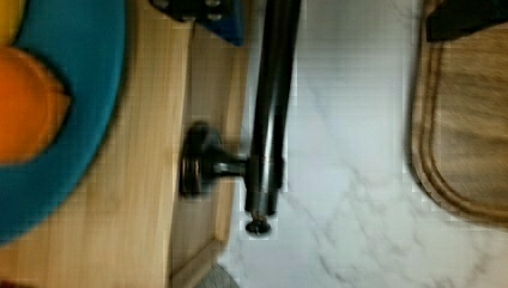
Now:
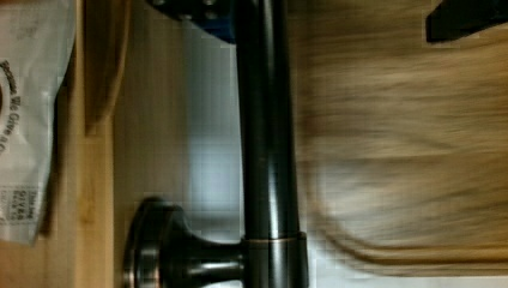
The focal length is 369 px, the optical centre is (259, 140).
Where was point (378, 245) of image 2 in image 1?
[469, 199]
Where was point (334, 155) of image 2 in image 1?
[451, 127]
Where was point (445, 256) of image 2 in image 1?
out of view
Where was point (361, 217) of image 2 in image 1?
[461, 177]
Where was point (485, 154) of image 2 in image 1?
out of view
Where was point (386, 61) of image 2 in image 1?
out of view
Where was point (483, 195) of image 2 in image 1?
out of view
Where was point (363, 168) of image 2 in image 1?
[472, 141]
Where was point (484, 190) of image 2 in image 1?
out of view
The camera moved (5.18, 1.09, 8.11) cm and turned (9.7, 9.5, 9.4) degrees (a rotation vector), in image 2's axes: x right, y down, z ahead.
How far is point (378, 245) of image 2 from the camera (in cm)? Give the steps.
Same point in image 1: (469, 199)
Lens distortion: small
With the camera's turn undone = (469, 199) rotated by (-9.7, -9.5, -9.4) degrees = (411, 229)
Parallax in x = 411 - 378 = 33 px
Pixels from centre = 411 - 259 = 152 px
Depth = (focal length * move right - pixels from centre * move ahead) / parallax = (369 * 5.18 - 152 * 8.11) / 33 = (1911.42 - 1232.72) / 33 = 678.7 / 33 = 20.6 cm
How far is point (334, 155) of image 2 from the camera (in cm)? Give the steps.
Same point in image 1: (451, 127)
Lens distortion: small
With the camera's turn undone = (451, 127) rotated by (-9.7, -9.5, -9.4) degrees = (380, 164)
Parallax in x = 380 - 334 = 46 px
Pixels from centre = 380 - 259 = 121 px
Depth = (focal length * move right - pixels from centre * move ahead) / parallax = (369 * 5.18 - 121 * 8.11) / 46 = (1911.42 - 981.31) / 46 = 930.11 / 46 = 20.2 cm
